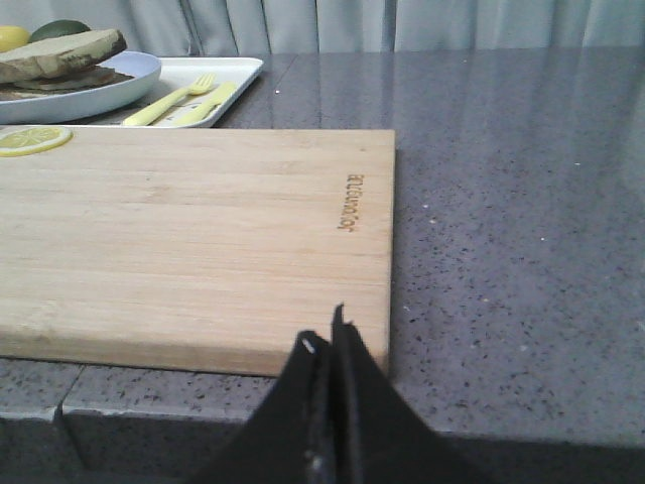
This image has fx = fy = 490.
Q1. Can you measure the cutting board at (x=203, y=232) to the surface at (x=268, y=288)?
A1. About 6.4 cm.

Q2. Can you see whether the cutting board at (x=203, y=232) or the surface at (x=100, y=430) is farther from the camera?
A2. Looks like the cutting board at (x=203, y=232).

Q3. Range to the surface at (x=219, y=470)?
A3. 6.4 cm from the camera.

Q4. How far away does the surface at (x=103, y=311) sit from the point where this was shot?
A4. Approximately 21.4 cm.

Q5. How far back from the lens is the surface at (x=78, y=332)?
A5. I'd say 20.4 cm.

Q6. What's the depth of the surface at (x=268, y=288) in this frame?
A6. Estimated at 22.2 cm.

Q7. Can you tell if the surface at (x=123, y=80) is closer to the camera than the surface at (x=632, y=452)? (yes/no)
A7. no

